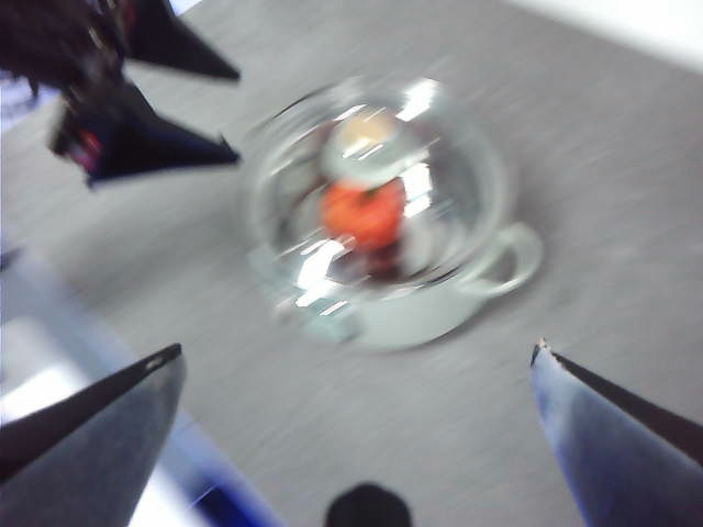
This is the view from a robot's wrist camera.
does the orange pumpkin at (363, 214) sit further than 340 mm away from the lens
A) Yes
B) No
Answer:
A)
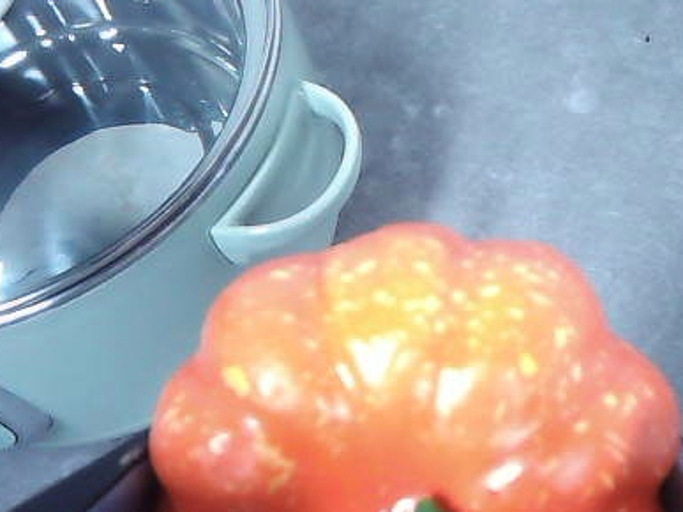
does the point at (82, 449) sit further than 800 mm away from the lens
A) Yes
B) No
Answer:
B)
